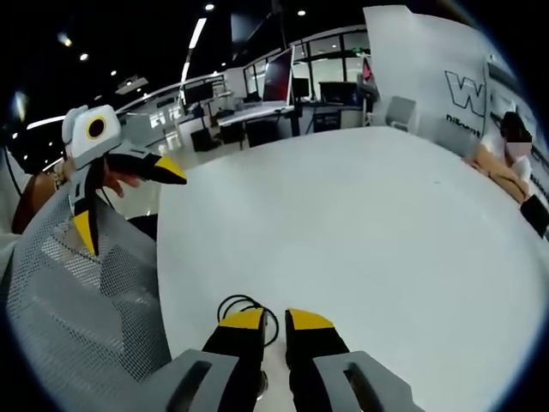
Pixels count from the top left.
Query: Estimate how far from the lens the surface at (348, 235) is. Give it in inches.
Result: About 9.0 in.
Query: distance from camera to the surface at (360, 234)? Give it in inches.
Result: About 9.0 in.
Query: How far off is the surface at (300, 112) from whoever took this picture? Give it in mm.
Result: About 661 mm.
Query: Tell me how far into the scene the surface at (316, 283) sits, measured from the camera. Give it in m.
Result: About 0.182 m.
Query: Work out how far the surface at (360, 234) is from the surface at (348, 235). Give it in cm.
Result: About 1.8 cm.
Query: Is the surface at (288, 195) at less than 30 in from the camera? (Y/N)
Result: Y.
